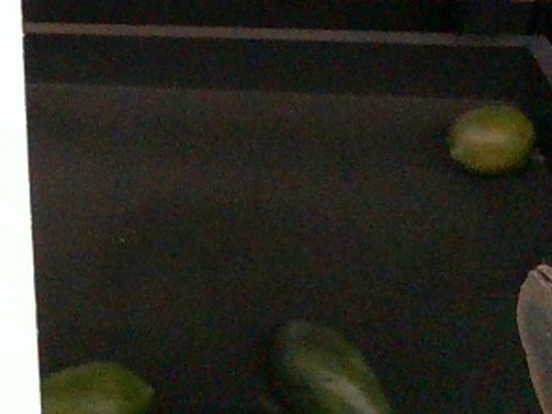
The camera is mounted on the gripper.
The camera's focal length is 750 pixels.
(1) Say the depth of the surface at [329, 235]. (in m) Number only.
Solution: 0.678
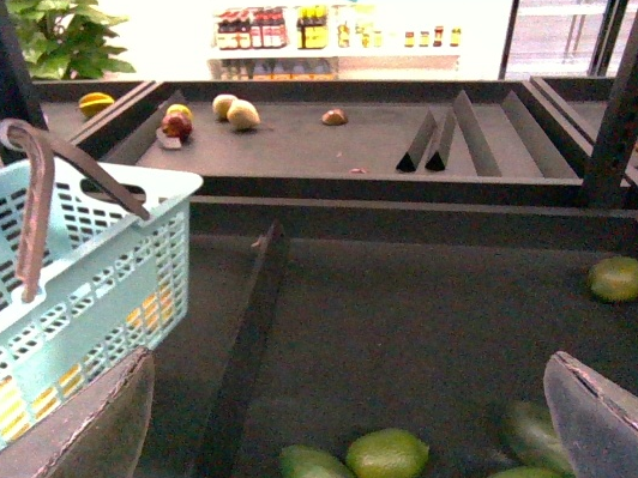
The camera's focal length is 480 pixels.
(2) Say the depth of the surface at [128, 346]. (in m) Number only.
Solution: 0.487
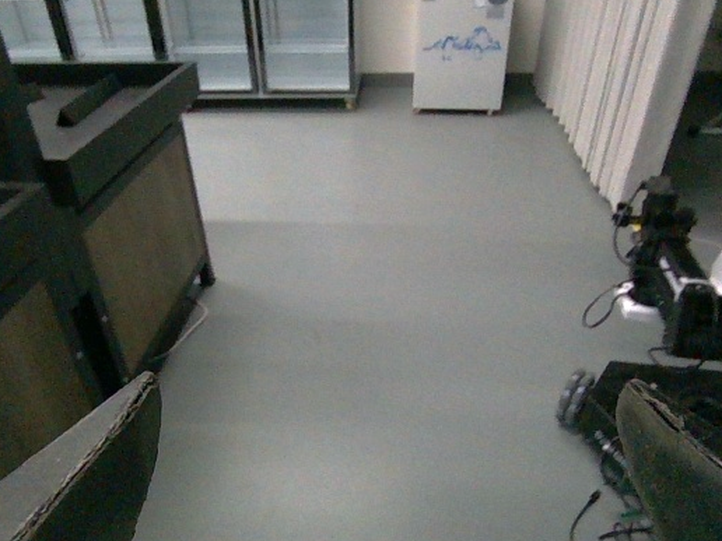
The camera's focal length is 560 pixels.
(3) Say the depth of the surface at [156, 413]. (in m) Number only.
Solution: 0.097
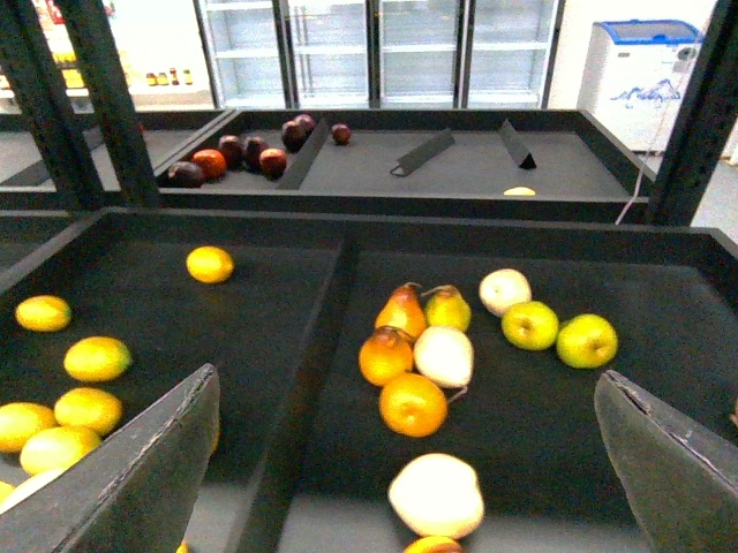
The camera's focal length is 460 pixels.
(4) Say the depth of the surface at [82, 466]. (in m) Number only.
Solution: 0.069
